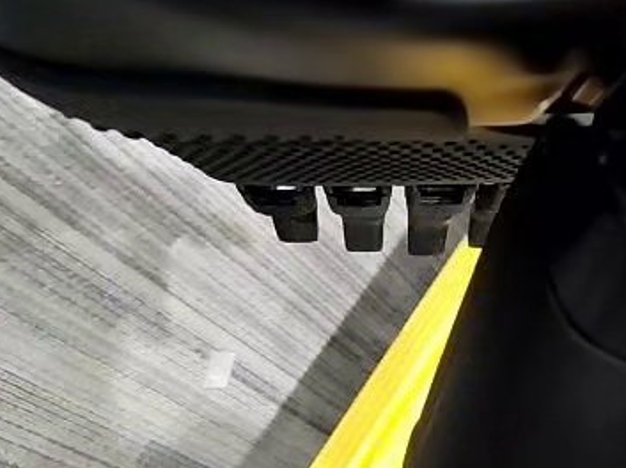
### Along the viewing direction, how far away is the surface at (520, 428)?
6.7cm

### is the surface at (96, 148) more distant from the lens than the surface at (625, 286)
Answer yes or no.
yes

### How far is the surface at (185, 66) from me, looking through this camera?
5.8cm

### More than 4cm between the camera and the surface at (559, 351)? Answer yes or no.
yes

### I'd like the distance from the camera to the surface at (364, 364).
67.2cm

### From the camera, how far is the surface at (126, 245)?
53.6cm

